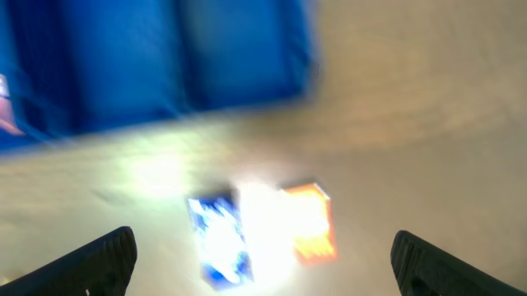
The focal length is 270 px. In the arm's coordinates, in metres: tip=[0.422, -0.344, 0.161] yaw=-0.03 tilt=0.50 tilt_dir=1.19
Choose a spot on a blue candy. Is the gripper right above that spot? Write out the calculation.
Blue candy: at (218, 239)
Going straight down, the gripper lands at: (237, 185)
Error right in the image ≈ -0.017 m
Error up in the image ≈ -0.048 m
Image right, in the arm's axes = (cos(yaw), sin(yaw)) = (cos(-0.03), sin(-0.03)) = (1.000, -0.030)
Image up, in the arm's axes = (-sin(yaw), cos(yaw)) = (0.030, 1.000)
Move = error right × image right + error up × image up = -0.017 × (1.000, -0.030) + (-0.048) × (0.030, 1.000) = (-0.018, -0.047) m
New position = tip + move = (0.422, -0.344) + (-0.018, -0.047) = (0.404, -0.391) m
Length of the move = √((-0.018)² + (-0.047)²) = 0.050 m
Lined up (within 0.02 m)? 0.050 ≥ 0.02, so no
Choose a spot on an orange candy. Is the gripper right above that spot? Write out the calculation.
Orange candy: at (312, 222)
Going straight down, the gripper lands at: (237, 185)
Error right in the image ≈ 0.075 m
Error up in the image ≈ -0.037 m
Image right, in the arm's axes = (cos(yaw), sin(yaw)) = (cos(-0.03), sin(-0.03)) = (1.000, -0.030)
Image up, in the arm's axes = (-sin(yaw), cos(yaw)) = (0.030, 1.000)
Move = error right × image right + error up × image up = 0.075 × (1.000, -0.030) + (-0.037) × (0.030, 1.000) = (0.074, -0.039) m
New position = tip + move = (0.422, -0.344) + (0.074, -0.039) = (0.496, -0.383) m
Length of the move = √(0.074² + (-0.039)²) = 0.084 m
Lined up (within 0.02 m)? 0.084 ≥ 0.02, so no
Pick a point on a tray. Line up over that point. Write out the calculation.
Tray: at (165, 57)
Going straight down, the gripper lands at: (237, 185)
Error right in the image ≈ -0.068 m
Error up in the image ≈ 0.119 m
Image right, in the arm's axes = (cos(yaw), sin(yaw)) = (cos(-0.03), sin(-0.03)) = (1.000, -0.030)
Image up, in the arm's axes = (-sin(yaw), cos(yaw)) = (0.030, 1.000)
Move = error right × image right + error up × image up = -0.068 × (1.000, -0.030) + 0.119 × (0.030, 1.000) = (-0.064, 0.121) m
New position = tip + move = (0.422, -0.344) + (-0.064, 0.121) = (0.358, -0.223) m
Length of the move = √((-0.064)² + 0.121²) = 0.137 m
Lined up already (within 0.02 m)? 0.137 ≥ 0.02, so no
